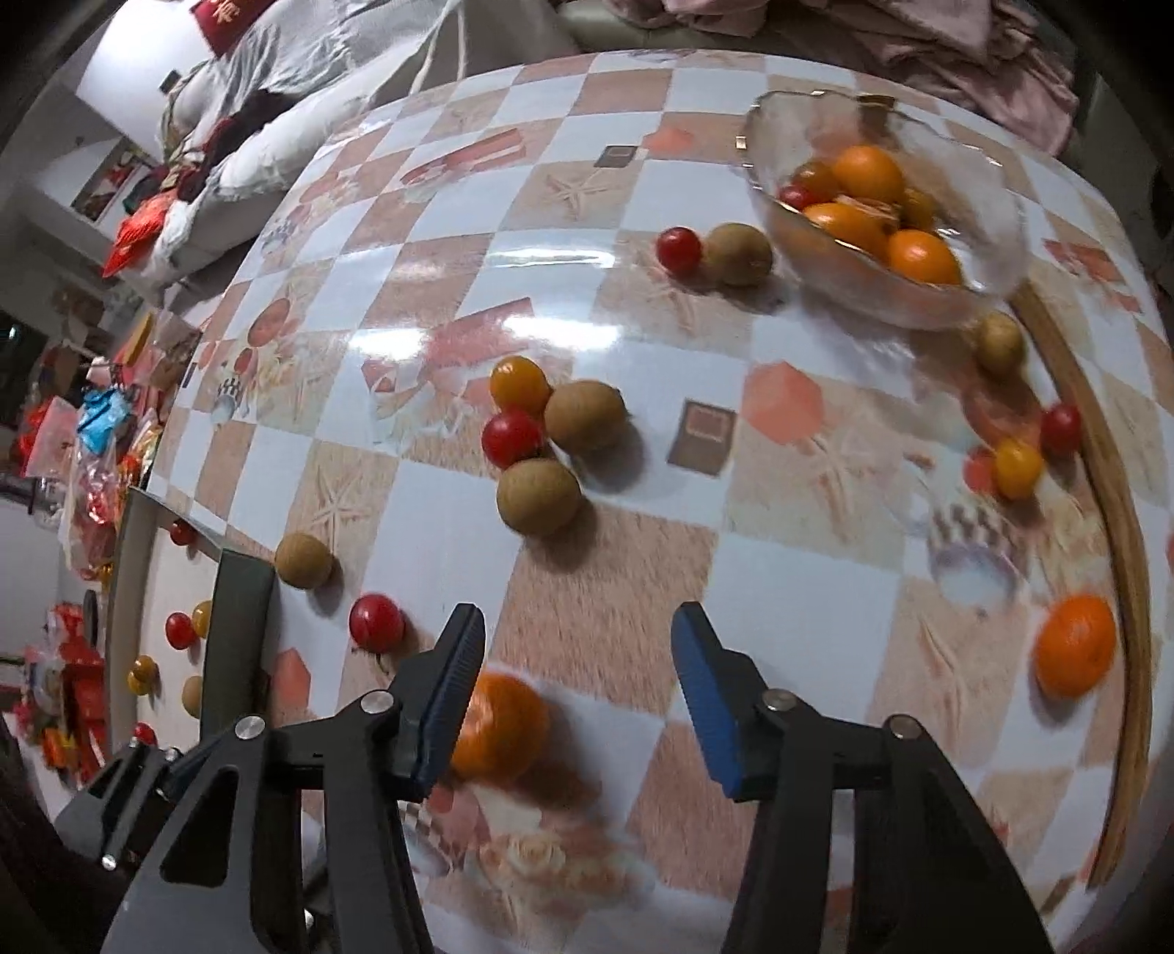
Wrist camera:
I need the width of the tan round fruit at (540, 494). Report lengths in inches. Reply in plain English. Probably around 1.0 in.
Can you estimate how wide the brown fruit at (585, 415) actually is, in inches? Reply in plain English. 1.1 in wide.
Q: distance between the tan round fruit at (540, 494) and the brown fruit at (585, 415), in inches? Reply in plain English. ~1.1 in
